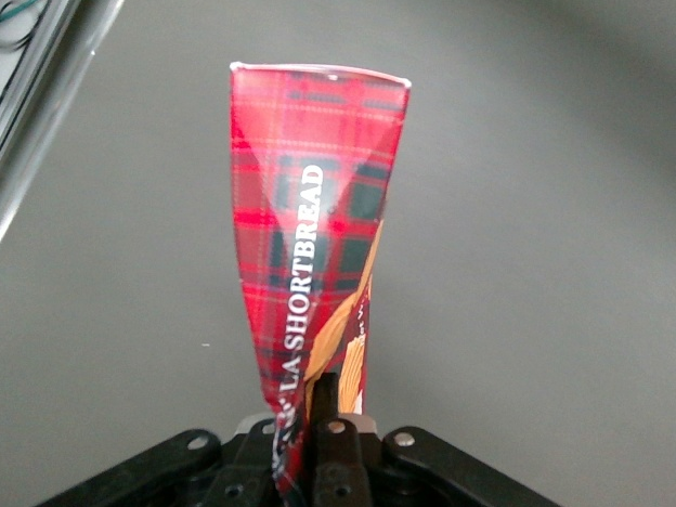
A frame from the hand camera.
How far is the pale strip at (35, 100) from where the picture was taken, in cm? 53.7
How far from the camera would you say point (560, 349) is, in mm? 522
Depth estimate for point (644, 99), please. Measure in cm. 48.3
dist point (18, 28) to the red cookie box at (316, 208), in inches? 25.3
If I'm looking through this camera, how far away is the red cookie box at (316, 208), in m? 0.097
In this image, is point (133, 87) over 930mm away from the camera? Nope
